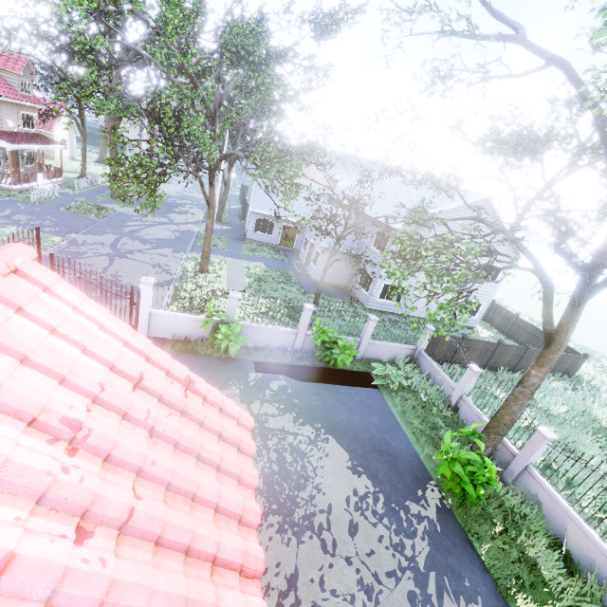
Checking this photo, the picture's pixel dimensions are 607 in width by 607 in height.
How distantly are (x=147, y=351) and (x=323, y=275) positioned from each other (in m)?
14.9

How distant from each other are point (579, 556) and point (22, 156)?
136 feet

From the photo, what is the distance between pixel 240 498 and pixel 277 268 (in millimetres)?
21023

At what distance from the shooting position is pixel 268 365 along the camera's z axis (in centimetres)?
1306

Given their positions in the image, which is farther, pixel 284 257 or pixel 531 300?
pixel 531 300

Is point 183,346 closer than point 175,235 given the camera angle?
Yes

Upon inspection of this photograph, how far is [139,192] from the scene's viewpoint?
14102 millimetres

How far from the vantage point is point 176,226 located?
2822cm

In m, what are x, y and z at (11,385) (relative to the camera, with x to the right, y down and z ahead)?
(-2.64, 0.74, 2.74)

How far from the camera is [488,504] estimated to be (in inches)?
387

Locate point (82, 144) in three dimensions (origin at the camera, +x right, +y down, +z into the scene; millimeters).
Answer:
(-23545, -16963, 32406)

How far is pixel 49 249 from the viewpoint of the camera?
1709 centimetres

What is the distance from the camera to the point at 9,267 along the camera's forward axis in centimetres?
355

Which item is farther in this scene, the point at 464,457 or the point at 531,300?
the point at 531,300

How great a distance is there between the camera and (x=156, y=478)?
338cm

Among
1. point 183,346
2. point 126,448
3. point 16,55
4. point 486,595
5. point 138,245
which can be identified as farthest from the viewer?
point 16,55

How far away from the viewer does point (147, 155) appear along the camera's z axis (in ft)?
47.2

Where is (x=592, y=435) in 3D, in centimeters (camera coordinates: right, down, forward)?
(1354, 621, 1423)

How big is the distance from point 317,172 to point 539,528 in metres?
42.8

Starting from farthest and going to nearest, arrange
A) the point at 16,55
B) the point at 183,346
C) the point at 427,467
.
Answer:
the point at 16,55 → the point at 183,346 → the point at 427,467

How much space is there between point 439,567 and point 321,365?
793cm

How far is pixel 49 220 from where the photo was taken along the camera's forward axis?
20.6 meters

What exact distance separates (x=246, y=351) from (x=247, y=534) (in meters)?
9.74
